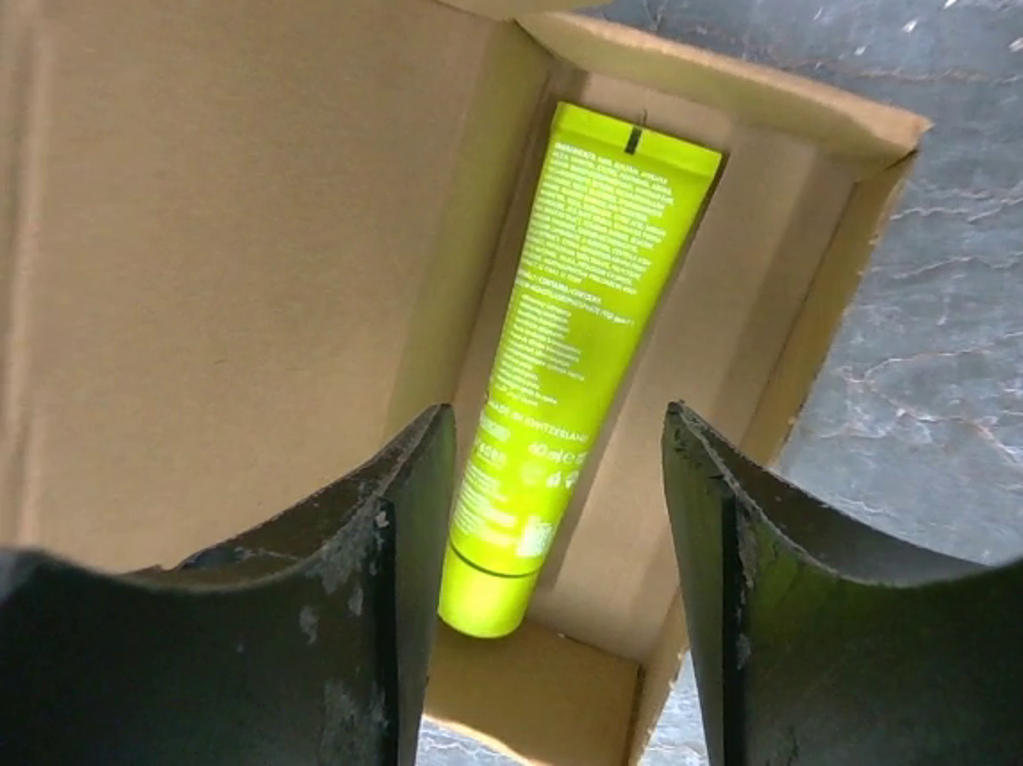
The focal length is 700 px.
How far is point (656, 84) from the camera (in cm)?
18.1
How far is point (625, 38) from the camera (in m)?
0.15
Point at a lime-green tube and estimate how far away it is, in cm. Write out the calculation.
Location: (620, 193)
Edge pixels: (472, 635), (640, 128)
Span in pixels = sqrt((640 - 472)^2 + (635 - 128)^2) = 534 px
Actual span ≈ 14.9 cm
Distance = focal length * actual span / span in pixels = 700 * 14.9 / 534 = 19.5 cm
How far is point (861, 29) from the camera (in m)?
0.18
